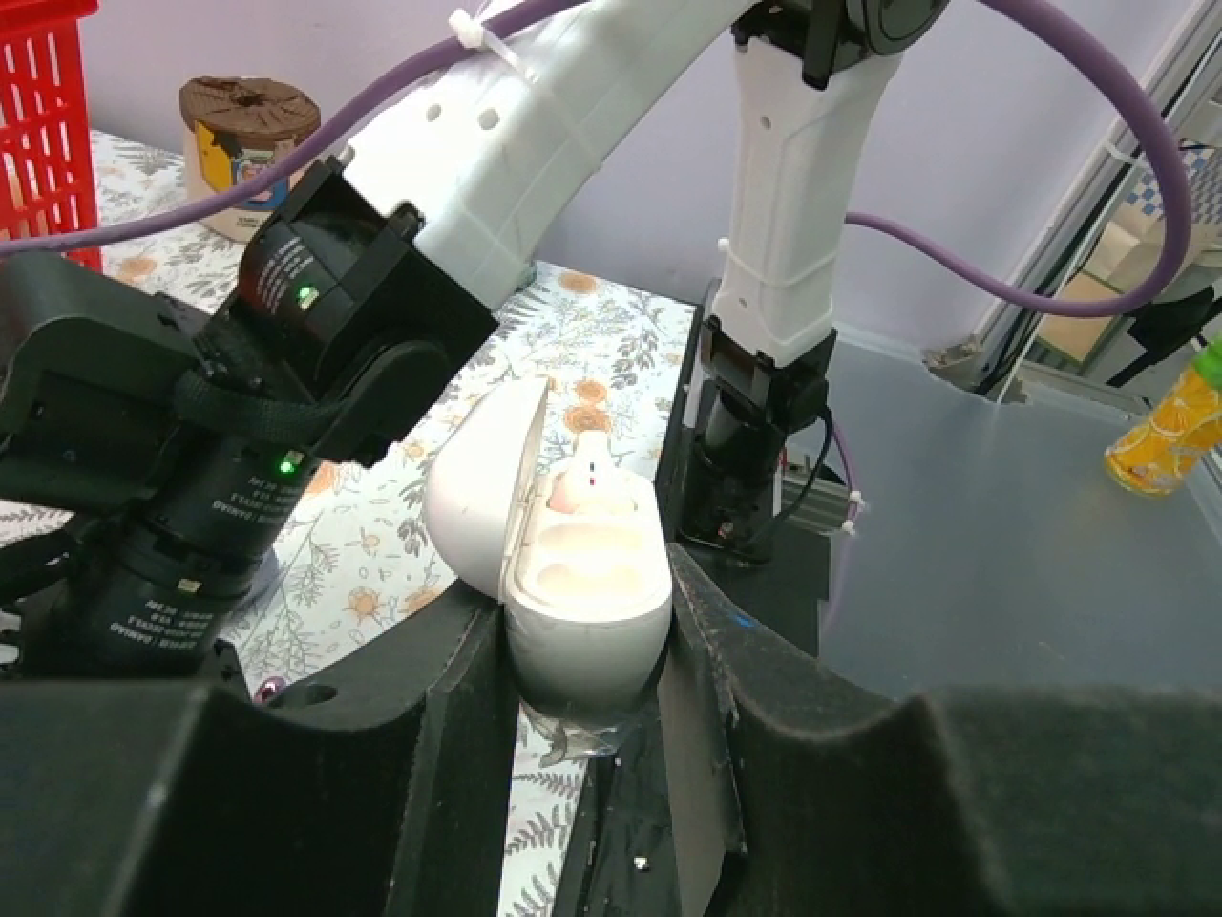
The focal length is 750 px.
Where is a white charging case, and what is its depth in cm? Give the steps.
Location: (579, 583)
Opposite edges: (477, 403), (645, 690)
Size in the image = √((645 − 477)² + (690 − 403)²) = 333 px
Actual size ≈ 5.0 cm
Distance = focal length × actual size / size in the image = 750 × 5.0 / 333 = 11.3 cm
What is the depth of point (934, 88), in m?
0.65
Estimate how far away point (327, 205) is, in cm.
25.6
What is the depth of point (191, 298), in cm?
62.1
